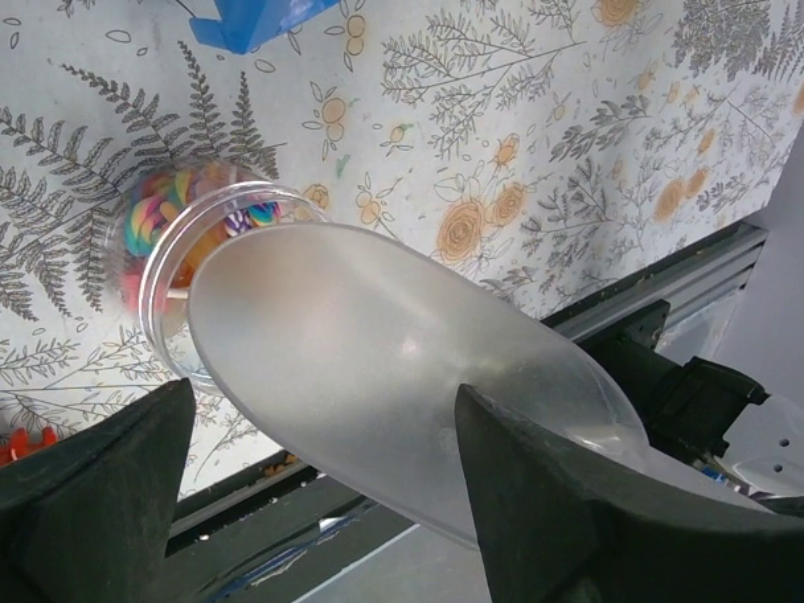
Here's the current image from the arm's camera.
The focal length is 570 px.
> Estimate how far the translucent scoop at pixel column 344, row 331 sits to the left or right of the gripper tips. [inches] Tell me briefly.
Roughly 0.2 inches right.
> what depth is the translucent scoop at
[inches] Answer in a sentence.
It's roughly 5.6 inches from the lens.
